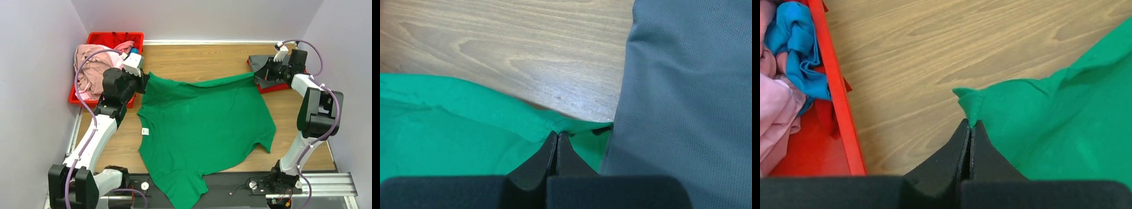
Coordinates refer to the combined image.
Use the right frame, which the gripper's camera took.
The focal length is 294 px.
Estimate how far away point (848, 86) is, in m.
0.37
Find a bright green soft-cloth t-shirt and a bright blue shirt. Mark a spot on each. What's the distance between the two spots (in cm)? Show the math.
Bright green soft-cloth t-shirt: at (1117, 115), depth ≈ 38.9 cm
Bright blue shirt: at (796, 44), depth ≈ 31.7 cm
Gap in the image plane ≈ 39.2 cm
Depth gap = 38.9 − 31.7 = 7.2 cm
Total distance = √(gap in the image plane² + depth gap²) = √(39.2² + 7.2²) = 39.9 cm
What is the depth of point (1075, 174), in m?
0.35
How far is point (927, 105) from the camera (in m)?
0.39
